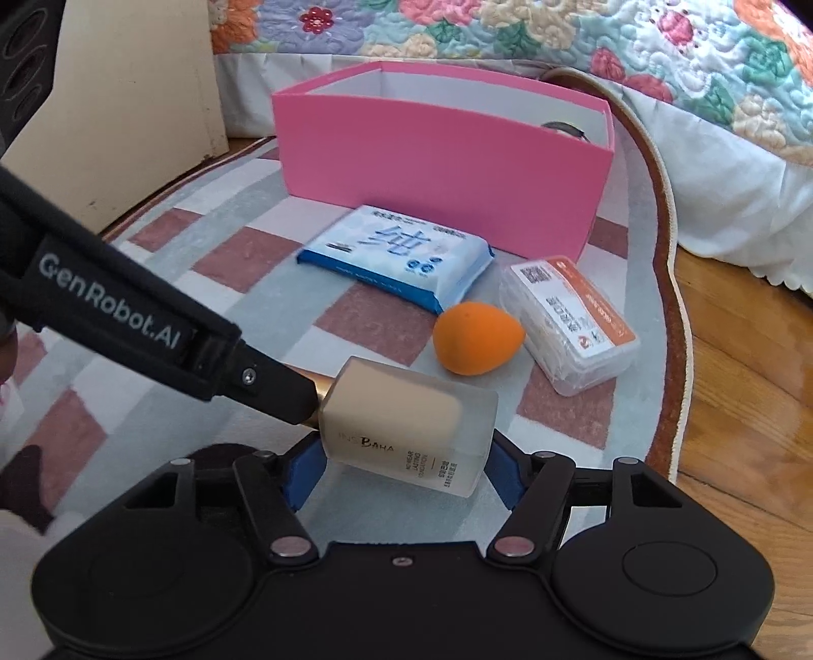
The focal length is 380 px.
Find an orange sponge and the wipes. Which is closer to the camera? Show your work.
Orange sponge: pixel (477, 337), depth ≈ 18.9 cm
Wipes: pixel (397, 253), depth ≈ 24.4 cm
Depths: 18.9 < 24.4
Closer to the camera: orange sponge
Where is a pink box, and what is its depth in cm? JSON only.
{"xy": [442, 152], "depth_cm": 24.3}
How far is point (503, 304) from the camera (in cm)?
23.6
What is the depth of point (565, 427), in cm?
18.9
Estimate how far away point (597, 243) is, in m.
0.30
